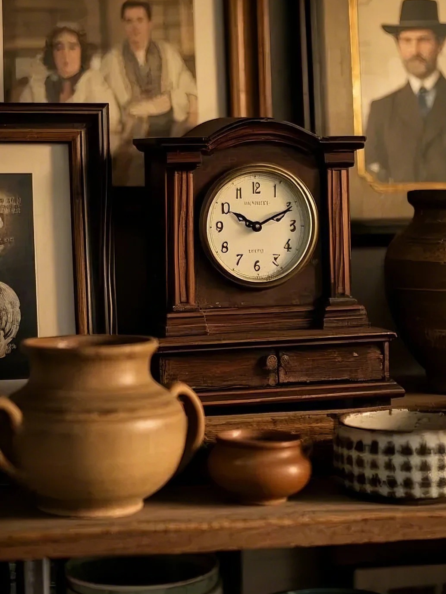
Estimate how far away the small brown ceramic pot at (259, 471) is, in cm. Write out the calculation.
Edge pixels: (207, 467), (311, 467)
True size ≈ 10.8 cm
Apparent size = 311 - 207 = 104 px
Focal length ≈ 990 px
Depth = focal length · true size / apparent size = 990 · 10.8 / 104 = 102.8 cm
